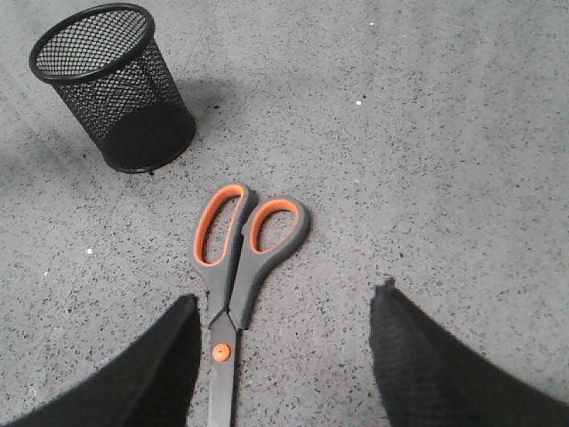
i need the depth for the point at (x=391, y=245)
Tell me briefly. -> Estimated at 27.2 centimeters.
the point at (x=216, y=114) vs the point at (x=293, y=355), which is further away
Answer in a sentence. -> The farther one is the point at (x=216, y=114).
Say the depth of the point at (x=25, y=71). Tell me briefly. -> Around 48.9 centimeters.
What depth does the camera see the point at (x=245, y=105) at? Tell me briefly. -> 38.4 centimeters or so.
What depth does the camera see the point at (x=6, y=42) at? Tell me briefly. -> 54.0 centimeters or so.
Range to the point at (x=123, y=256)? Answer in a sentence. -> Its depth is about 30.7 centimeters.
